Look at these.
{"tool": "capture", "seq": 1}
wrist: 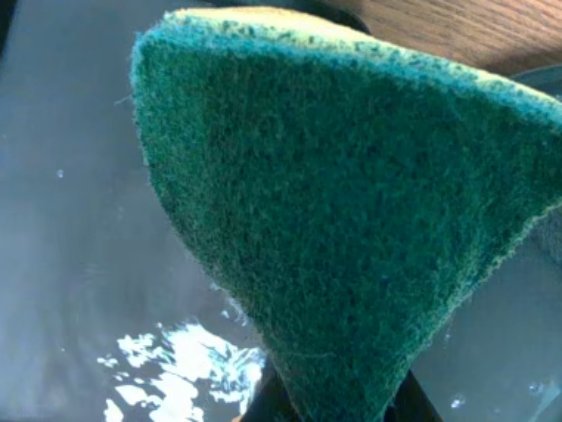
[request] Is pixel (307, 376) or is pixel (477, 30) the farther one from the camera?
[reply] Pixel (477, 30).
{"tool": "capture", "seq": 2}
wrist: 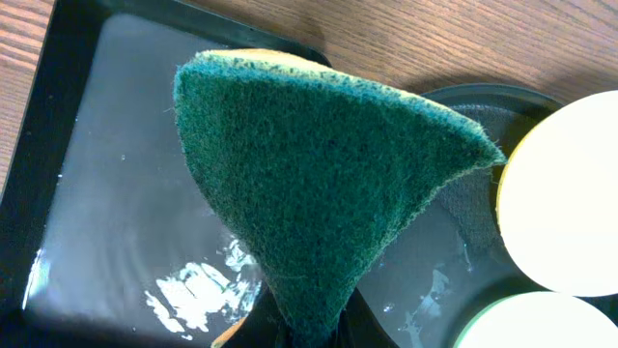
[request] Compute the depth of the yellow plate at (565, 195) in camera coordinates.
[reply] About 287 mm.
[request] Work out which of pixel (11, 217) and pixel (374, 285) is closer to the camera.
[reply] Pixel (11, 217).
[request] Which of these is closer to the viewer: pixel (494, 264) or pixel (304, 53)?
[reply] Pixel (304, 53).
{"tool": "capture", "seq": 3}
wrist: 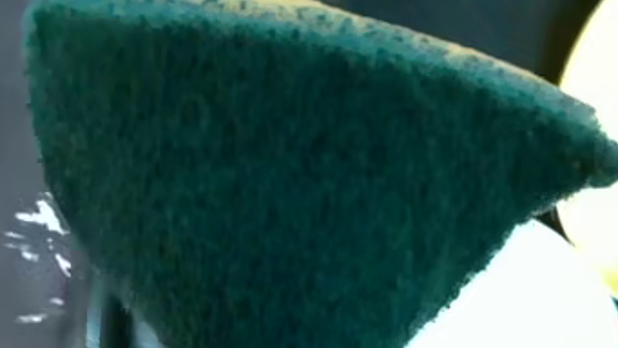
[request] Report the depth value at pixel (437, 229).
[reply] About 64 mm.
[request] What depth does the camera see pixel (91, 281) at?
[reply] About 226 mm.
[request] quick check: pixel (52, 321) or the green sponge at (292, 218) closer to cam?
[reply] The green sponge at (292, 218).
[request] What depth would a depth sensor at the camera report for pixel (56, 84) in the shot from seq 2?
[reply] About 211 mm.
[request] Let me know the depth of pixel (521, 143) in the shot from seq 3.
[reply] About 63 mm.
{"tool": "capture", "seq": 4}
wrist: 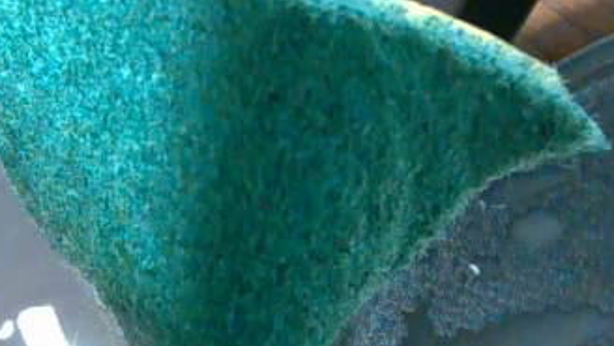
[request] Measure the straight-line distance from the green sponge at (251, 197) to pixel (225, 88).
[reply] About 11 mm.
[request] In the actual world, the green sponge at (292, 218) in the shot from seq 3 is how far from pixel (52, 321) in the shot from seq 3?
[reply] About 205 mm.
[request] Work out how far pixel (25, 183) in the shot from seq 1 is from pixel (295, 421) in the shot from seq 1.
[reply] About 238 mm.
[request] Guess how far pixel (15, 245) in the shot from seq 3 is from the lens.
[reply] About 225 mm.
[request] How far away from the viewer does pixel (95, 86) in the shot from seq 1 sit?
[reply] About 259 mm.
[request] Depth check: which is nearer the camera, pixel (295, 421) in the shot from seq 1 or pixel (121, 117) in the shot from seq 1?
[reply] Pixel (295, 421) in the shot from seq 1.
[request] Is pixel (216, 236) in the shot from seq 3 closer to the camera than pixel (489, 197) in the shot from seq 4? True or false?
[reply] True.
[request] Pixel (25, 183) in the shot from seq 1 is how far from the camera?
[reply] About 262 mm.
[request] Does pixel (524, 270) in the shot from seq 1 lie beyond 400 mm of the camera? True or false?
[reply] False.
